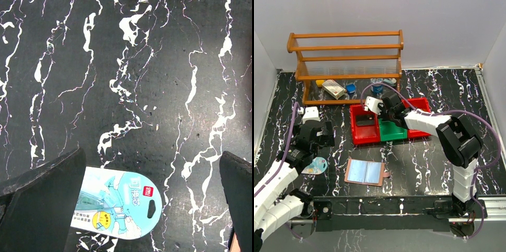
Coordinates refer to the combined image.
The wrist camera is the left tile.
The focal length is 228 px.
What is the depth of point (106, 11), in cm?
29.3
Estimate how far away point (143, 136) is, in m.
0.281
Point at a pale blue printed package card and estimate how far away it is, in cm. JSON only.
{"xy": [117, 202], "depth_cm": 27.4}
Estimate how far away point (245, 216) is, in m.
0.107
